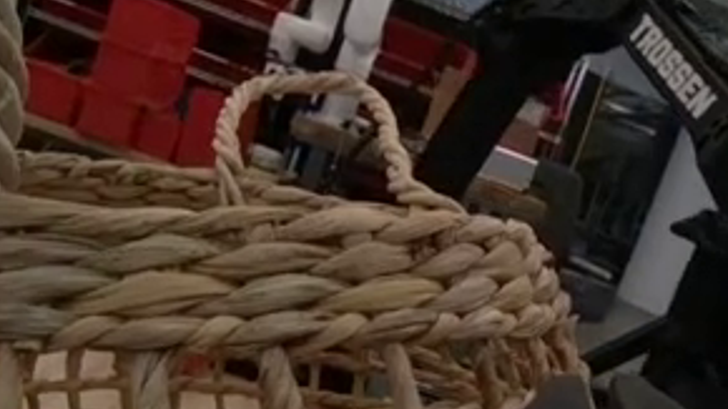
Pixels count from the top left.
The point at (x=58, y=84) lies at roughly 2448 mm from the camera.
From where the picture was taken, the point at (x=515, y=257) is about 218 mm away.
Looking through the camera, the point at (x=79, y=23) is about 5146 mm away.
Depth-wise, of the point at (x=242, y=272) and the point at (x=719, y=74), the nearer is the point at (x=242, y=272).
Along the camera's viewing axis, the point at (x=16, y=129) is 179 mm out.
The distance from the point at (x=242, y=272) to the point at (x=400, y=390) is 42 mm.
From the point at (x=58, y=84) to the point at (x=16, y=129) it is 2404 mm.
